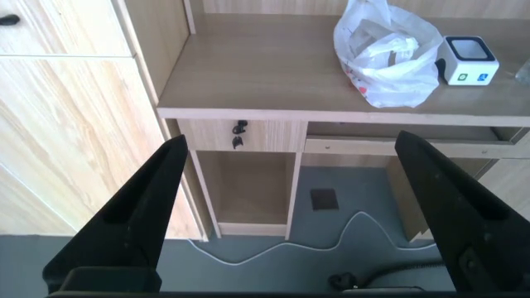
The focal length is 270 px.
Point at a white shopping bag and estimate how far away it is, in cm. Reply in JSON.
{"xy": [387, 41], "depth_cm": 48.2}
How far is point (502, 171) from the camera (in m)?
0.685
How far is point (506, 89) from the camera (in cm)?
59.7
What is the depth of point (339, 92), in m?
0.572
